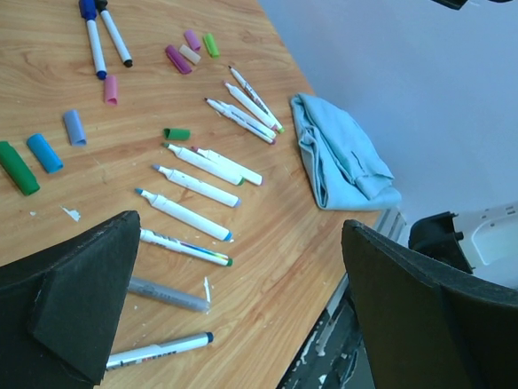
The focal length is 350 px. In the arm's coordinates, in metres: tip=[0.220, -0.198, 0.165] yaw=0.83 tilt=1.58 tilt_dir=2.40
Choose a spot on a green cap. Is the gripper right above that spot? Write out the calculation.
Green cap: at (5, 154)
Where the gripper would land: (89, 313)
Error right in the image ≈ -0.094 m
Error up in the image ≈ 0.083 m
Image right, in the arm's axes = (cos(yaw), sin(yaw)) = (cos(0.83), sin(0.83)) = (0.675, 0.738)
Image up, in the arm's axes = (-sin(yaw), cos(yaw)) = (-0.738, 0.675)
Move = error right · image right + error up · image up = -0.094 · (0.675, 0.738) + 0.083 · (-0.738, 0.675) = (-0.125, -0.013) m
New position = tip + move = (0.220, -0.198) + (-0.125, -0.013) = (0.095, -0.211) m
Length of the move = √((-0.125)² + (-0.013)²) = 0.126 m
Lined up (within 0.02 m)? 0.126 ≥ 0.02, so no
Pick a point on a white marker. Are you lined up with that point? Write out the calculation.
White marker: at (159, 202)
Where the gripper would land: (89, 313)
Error right in the image ≈ 0.030 m
Error up in the image ≈ 0.107 m
Image right, in the arm's axes = (cos(yaw), sin(yaw)) = (cos(0.83), sin(0.83)) = (0.675, 0.738)
Image up, in the arm's axes = (-sin(yaw), cos(yaw)) = (-0.738, 0.675)
Move = error right · image right + error up · image up = 0.030 · (0.675, 0.738) + 0.107 · (-0.738, 0.675) = (-0.059, 0.094) m
New position = tip + move = (0.220, -0.198) + (-0.059, 0.094) = (0.161, -0.104) m
Length of the move = √((-0.059)² + 0.094²) = 0.111 m
Lined up (within 0.02 m)? 0.111 ≥ 0.02, so no
